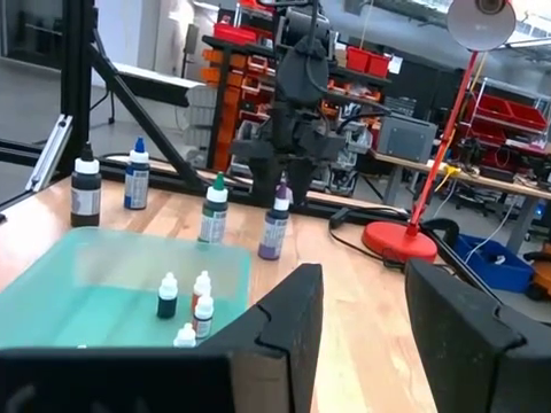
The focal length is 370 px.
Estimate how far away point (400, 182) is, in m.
2.573
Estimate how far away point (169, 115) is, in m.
3.575
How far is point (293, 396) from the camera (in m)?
0.061
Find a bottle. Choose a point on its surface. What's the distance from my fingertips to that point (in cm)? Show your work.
Where the fingertips would meet: at (364, 271), depth ≈ 10.9 cm
Bottle: at (137, 170), depth ≈ 57.4 cm
Ahead = object depth - fingertip depth = 57.4 - 10.9 = 46.5 cm
Right of the fingertips ≈ -31.0 cm
Down from the fingertips ≈ -7.8 cm
Distance = √(ahead² + right² + down²) = √(46.5² + (-31.0)² + (-7.8)²) = 56.4 cm
